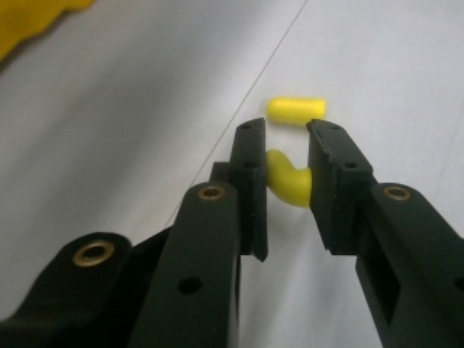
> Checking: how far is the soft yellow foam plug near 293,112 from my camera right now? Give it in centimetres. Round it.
13 cm
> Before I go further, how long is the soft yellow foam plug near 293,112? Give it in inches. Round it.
1 in
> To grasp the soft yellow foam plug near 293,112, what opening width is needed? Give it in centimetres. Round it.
1 cm
